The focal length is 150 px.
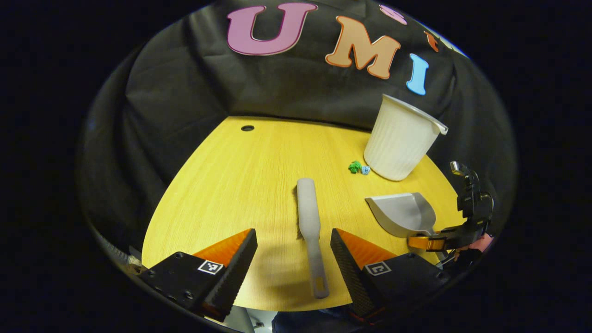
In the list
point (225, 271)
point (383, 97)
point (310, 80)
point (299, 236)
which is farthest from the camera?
point (310, 80)

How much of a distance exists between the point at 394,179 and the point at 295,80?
0.537 m

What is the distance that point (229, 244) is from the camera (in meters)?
0.109

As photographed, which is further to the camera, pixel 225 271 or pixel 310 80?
pixel 310 80

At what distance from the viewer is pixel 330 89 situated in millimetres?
502

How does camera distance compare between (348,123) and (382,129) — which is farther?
(348,123)

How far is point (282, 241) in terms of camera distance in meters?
0.231

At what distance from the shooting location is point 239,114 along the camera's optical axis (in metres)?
0.622

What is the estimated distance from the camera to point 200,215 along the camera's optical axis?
0.792 feet

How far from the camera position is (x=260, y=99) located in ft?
1.785

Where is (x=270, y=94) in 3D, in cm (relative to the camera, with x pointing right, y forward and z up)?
(-9.9, 52.5, 34.8)

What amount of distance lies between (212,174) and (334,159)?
35.9 centimetres

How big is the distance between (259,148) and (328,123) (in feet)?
1.285

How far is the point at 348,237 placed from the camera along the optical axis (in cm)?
13.0

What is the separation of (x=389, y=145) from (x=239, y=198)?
0.420m

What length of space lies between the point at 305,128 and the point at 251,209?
46.1 cm

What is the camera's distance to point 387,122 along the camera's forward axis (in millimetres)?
336

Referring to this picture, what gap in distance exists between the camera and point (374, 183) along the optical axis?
15.02 inches

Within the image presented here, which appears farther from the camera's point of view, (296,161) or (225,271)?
(296,161)

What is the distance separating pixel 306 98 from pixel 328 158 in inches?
12.19

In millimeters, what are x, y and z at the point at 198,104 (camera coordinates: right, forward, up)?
(-413, 472, 315)

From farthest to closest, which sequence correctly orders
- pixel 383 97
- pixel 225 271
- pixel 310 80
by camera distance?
1. pixel 310 80
2. pixel 383 97
3. pixel 225 271

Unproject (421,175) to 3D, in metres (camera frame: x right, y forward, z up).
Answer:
(0.529, 0.454, -0.027)
